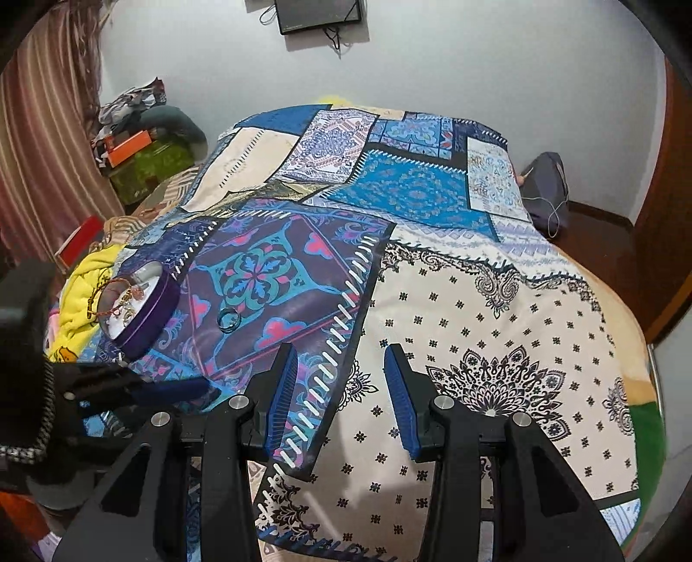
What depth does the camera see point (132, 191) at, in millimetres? 1234 mm.
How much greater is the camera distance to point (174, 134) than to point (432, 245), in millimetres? 993 mm.
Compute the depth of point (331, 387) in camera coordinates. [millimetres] 177 mm.
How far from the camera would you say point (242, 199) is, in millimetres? 344 mm.
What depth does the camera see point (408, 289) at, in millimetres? 209 mm.
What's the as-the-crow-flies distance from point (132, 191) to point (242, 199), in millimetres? 1528 mm.
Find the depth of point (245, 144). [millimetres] 562 mm.
